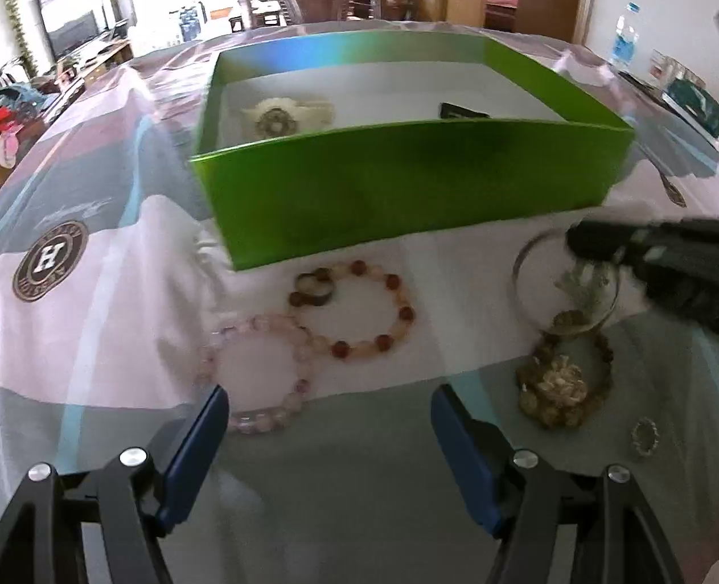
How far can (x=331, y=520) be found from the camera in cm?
11.4

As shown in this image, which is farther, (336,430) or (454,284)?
(454,284)

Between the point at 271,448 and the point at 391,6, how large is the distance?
2.81 meters

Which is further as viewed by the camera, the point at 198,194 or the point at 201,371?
the point at 198,194

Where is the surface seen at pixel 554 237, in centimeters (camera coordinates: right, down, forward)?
(12.8, -3.5, 20.2)

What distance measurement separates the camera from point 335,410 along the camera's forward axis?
142mm

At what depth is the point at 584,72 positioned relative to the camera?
509mm

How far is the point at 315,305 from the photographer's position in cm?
17.2

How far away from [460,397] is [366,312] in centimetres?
6.1

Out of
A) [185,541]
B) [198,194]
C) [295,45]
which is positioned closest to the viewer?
[185,541]

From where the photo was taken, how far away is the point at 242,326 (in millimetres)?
163

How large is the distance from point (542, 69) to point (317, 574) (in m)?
0.38

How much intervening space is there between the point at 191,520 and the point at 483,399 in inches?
5.38

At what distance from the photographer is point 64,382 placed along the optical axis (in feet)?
0.46

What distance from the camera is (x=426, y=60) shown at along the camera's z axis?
29.8 cm

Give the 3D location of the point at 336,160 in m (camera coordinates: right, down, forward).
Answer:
(-0.009, -0.057, 0.145)

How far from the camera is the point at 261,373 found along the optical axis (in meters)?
0.15

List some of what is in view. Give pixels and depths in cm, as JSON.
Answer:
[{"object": "round emblem", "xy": [49, 261], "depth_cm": 19.0}]
